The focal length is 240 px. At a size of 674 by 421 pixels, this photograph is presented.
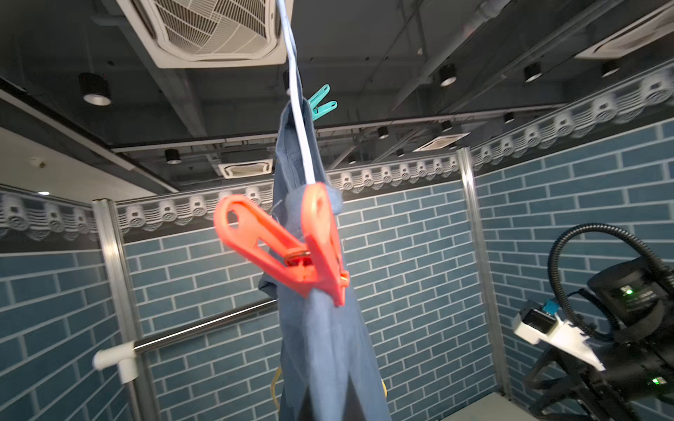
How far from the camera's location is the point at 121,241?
64.9 centimetres

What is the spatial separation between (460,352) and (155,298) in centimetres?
109.2

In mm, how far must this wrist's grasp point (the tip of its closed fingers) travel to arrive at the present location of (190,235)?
727

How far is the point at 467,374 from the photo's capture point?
0.948 m

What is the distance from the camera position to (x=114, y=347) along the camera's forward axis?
55.0 centimetres

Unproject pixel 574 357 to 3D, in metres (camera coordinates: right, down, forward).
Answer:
(0.335, 0.168, 0.321)

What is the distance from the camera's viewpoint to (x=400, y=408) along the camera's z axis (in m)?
0.859

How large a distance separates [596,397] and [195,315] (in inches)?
32.40

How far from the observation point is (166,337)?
2.088 feet

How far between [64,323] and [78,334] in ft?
0.138

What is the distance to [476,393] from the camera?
0.954 metres

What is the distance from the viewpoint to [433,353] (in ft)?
2.987

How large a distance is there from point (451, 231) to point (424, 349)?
44.2cm

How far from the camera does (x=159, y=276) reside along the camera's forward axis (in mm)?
669

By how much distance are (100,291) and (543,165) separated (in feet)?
4.212

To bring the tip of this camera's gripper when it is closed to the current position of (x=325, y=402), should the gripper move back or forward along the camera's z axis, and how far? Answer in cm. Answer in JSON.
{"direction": "back", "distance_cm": 2.8}

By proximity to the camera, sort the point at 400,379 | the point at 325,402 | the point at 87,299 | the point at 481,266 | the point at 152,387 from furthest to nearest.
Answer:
1. the point at 481,266
2. the point at 400,379
3. the point at 152,387
4. the point at 87,299
5. the point at 325,402

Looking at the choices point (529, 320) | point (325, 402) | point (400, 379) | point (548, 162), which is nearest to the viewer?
point (325, 402)

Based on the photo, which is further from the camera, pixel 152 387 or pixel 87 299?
pixel 152 387

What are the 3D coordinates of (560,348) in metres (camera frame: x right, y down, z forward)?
(0.318, 0.157, 0.324)

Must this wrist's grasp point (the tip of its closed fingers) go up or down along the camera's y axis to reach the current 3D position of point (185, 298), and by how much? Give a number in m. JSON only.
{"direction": "down", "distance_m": 0.147}

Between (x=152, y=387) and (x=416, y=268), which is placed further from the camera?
(x=416, y=268)

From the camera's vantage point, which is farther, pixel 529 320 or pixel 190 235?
pixel 190 235

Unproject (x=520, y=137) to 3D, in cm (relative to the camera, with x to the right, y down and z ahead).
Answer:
(62.2, -26.8, 76.8)

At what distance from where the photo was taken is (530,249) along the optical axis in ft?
2.559

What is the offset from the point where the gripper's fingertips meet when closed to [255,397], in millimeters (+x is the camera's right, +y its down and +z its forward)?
(-228, 440, 624)

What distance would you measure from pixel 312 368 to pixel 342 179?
756 mm
